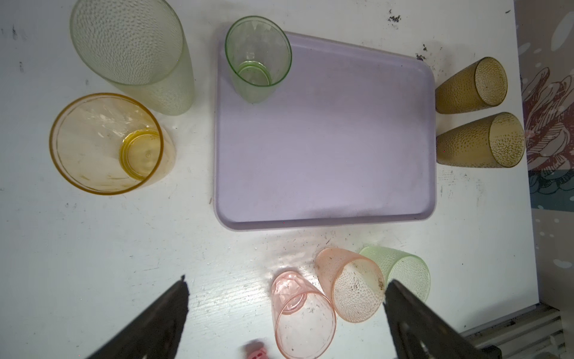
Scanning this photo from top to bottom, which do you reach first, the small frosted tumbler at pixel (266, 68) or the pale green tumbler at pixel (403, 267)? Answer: The small frosted tumbler
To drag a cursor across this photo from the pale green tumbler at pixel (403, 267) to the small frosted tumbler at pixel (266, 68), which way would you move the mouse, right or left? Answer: Left
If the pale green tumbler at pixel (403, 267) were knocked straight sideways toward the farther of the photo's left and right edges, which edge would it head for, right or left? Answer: Left
